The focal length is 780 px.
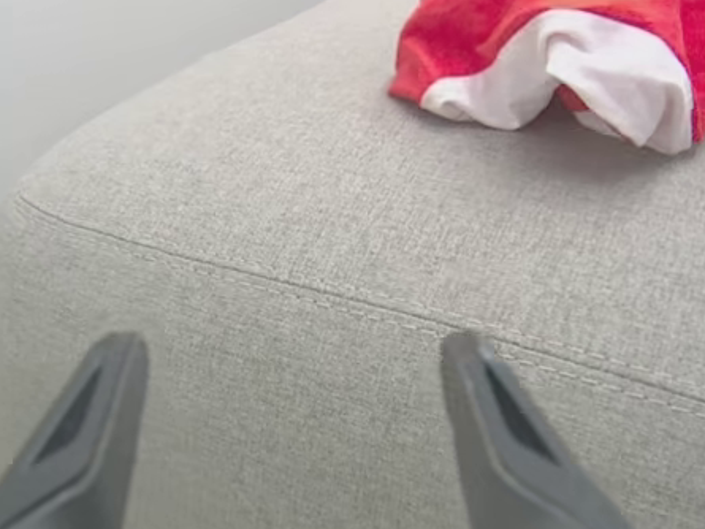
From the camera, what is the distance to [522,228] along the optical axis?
0.283 metres

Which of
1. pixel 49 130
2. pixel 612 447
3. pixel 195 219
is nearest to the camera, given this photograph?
pixel 612 447

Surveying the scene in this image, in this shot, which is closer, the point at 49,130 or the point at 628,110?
the point at 628,110

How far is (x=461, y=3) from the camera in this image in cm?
33.0

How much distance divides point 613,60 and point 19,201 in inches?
10.28

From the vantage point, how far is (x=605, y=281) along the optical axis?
263 mm

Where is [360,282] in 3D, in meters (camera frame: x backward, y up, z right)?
(-0.279, -0.007, 0.003)

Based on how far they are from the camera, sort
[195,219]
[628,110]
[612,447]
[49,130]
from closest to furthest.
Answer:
[612,447], [628,110], [195,219], [49,130]

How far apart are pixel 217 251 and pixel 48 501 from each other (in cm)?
22.8

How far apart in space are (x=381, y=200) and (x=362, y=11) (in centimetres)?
26.5

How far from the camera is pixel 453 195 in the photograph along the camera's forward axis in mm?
301

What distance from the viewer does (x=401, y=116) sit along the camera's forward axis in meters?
0.354

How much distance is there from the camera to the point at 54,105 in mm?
747

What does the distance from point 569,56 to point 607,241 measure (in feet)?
0.215

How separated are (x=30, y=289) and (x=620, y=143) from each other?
256 mm

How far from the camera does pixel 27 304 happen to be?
33.5cm

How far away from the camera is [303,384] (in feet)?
0.907

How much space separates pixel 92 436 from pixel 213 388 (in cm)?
21.1

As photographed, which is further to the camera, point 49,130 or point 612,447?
point 49,130

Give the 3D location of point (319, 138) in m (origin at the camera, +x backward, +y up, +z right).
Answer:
(-0.342, 0.055, -0.014)

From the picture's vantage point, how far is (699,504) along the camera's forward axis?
23.0 cm

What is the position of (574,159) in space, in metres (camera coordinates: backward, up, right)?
(-0.314, 0.042, 0.088)

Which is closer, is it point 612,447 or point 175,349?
point 612,447
